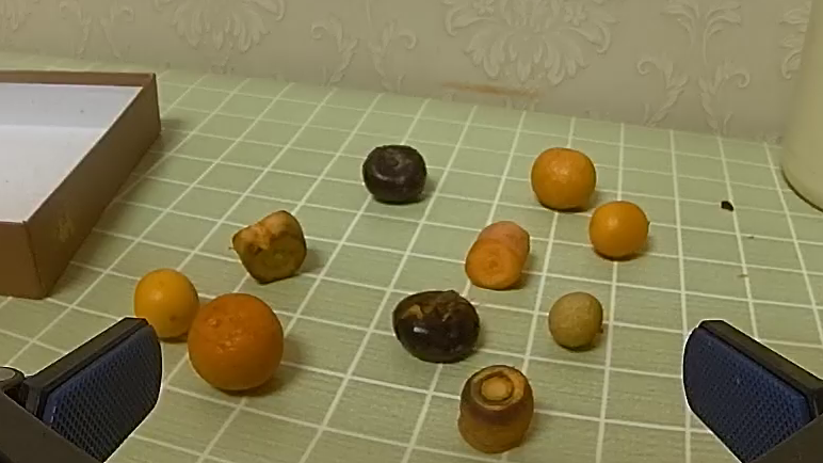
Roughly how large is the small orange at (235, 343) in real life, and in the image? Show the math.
True size: about 4.3 cm
Edge pixels: (235, 293), (235, 392)
Apparent size = 392 - 293 = 99 px
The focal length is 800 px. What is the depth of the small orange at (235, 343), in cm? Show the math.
Distance from the camera = focal length * true size / apparent size = 800 * 4.3 / 99 = 34.7 cm
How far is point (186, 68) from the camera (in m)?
0.716
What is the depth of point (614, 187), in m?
0.520
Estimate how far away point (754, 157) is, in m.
0.567
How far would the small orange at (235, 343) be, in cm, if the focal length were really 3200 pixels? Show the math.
Distance from the camera = focal length * true size / apparent size = 3200 * 4.3 / 99 = 139.0 cm
